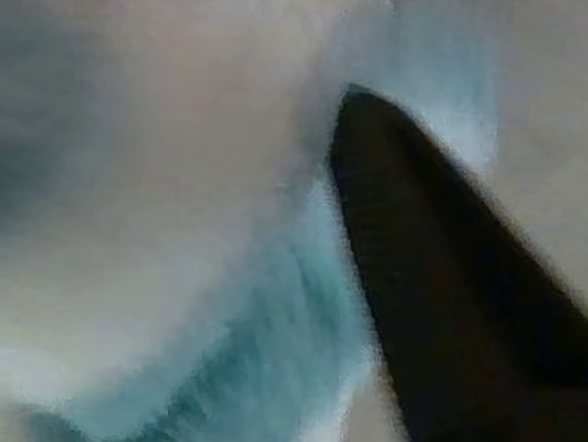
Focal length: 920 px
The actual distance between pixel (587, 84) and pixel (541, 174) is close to 0.040 m.
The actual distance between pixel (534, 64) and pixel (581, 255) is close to 0.068 m.
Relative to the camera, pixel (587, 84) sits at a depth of 0.246 m.
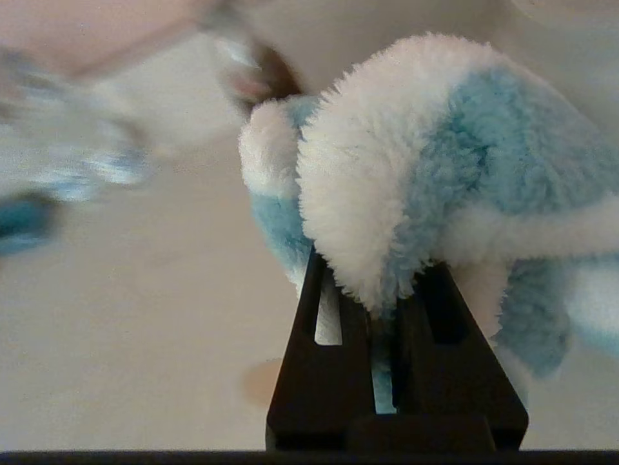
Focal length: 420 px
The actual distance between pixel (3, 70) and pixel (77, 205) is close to 0.222 m.
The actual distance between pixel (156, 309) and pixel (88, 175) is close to 0.244 m.
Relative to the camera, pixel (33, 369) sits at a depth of 0.545 m.
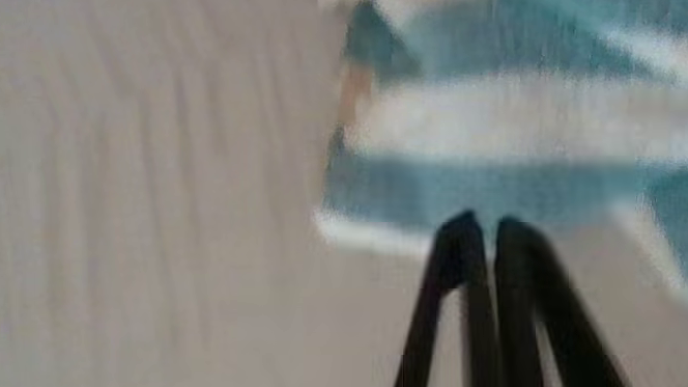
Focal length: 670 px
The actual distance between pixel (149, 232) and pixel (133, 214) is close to 0.013 m.
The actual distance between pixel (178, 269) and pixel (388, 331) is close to 0.099 m.
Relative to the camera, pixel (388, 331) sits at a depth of 0.265 m.
